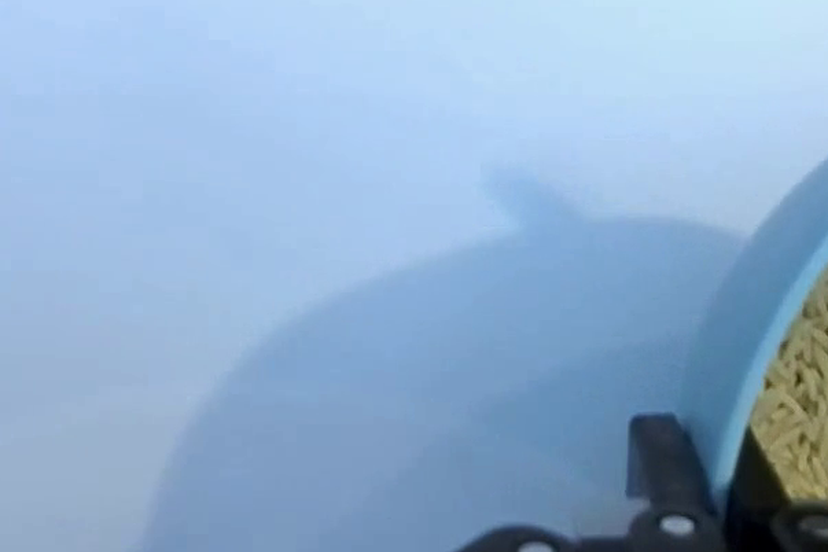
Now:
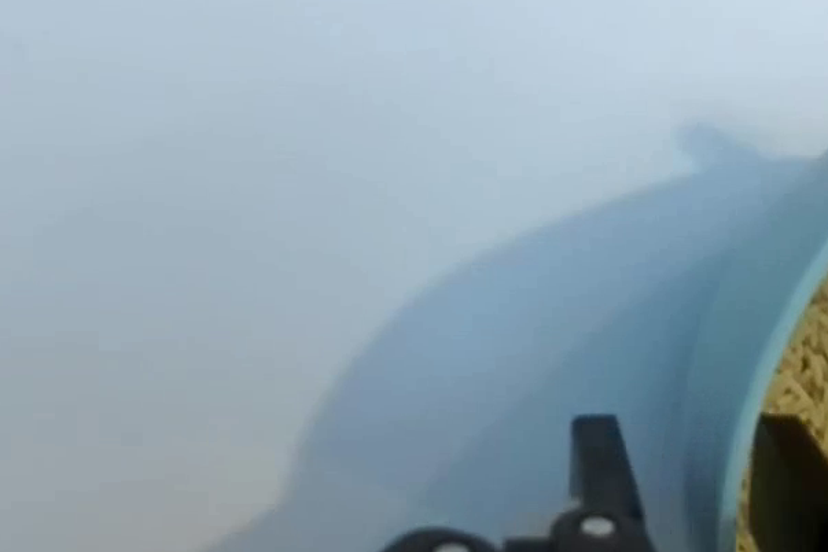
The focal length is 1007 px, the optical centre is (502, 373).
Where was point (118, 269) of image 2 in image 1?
[322, 253]
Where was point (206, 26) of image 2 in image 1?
[408, 51]
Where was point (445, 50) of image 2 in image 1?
[600, 75]
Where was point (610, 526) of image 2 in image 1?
on the gripper
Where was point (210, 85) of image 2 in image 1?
[408, 100]
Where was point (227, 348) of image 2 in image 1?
[405, 321]
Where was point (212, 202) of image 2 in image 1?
[402, 198]
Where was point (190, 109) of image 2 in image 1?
[390, 119]
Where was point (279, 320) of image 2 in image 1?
[449, 299]
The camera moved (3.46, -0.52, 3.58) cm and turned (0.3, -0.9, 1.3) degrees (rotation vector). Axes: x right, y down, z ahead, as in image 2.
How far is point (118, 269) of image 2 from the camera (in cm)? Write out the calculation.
Same point in image 1: (322, 253)
Lens distortion: small
Without the rotation = (322, 253) rotated by (-0.3, 0.9, -1.3) degrees = (336, 263)
Disparity in x = 336 - 118 = 218 px
Pixels from centre = 336 - 502 = -166 px
Depth = (focal length * move right - pixels from centre * move ahead) / disparity = (1007 * 3.46 - (-166) * 3.58) / 218 = (3484.22 - (-594.28)) / 218 = 4078.5 / 218 = 18.7 cm
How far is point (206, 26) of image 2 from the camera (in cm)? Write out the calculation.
Same point in image 1: (408, 51)
Lens distortion: small
Without the rotation = (408, 51) rotated by (-0.3, 0.9, -1.3) degrees = (417, 59)
Disparity in x = 417 - 206 = 211 px
Pixels from centre = 417 - 502 = -85 px
Depth = (focal length * move right - pixels from centre * move ahead) / disparity = (1007 * 3.46 - (-85) * 3.58) / 211 = (3484.22 - (-304.3)) / 211 = 3788.52 / 211 = 18.0 cm
